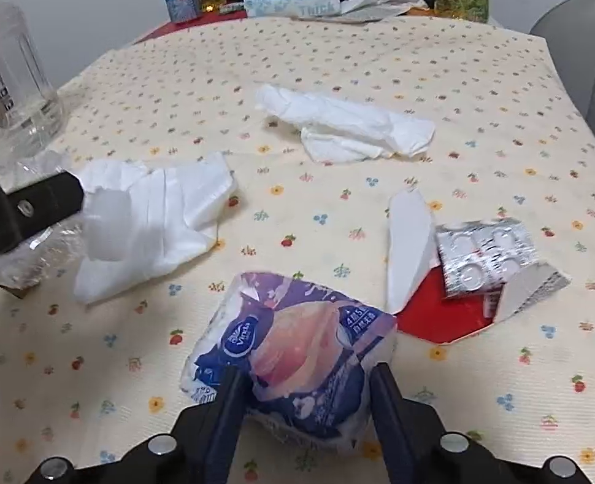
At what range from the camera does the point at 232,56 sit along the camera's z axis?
1.330 feet

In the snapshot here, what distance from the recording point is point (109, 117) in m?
0.346

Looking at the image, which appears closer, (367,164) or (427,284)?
(427,284)

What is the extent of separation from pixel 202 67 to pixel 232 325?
14.18 inches

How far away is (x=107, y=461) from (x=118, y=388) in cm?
3.4

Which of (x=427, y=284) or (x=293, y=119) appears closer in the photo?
(x=427, y=284)

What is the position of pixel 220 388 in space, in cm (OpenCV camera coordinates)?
(-2.2, 4.0, 9.7)

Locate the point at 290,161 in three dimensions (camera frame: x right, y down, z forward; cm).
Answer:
(-0.5, -5.1, 23.6)

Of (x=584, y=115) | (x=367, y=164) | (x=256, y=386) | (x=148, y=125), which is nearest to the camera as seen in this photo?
(x=256, y=386)

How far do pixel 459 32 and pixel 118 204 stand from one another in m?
0.463

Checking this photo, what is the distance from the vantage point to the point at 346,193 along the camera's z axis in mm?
210

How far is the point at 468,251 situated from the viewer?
14.0 cm

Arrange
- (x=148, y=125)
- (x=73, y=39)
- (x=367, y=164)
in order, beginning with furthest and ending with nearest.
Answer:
(x=73, y=39) → (x=148, y=125) → (x=367, y=164)

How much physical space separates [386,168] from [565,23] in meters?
0.516

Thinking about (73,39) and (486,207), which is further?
(73,39)

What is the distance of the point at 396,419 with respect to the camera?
0.271 ft

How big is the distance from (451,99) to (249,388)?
27.7 cm

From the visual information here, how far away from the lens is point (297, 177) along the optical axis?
224 millimetres

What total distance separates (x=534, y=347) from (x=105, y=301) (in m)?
0.208

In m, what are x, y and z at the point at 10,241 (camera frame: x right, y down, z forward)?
(-0.069, -0.002, 0.072)

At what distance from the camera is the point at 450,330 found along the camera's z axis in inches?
5.59

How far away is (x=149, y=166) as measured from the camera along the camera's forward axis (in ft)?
0.844

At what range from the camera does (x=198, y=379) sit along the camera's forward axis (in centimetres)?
12.0
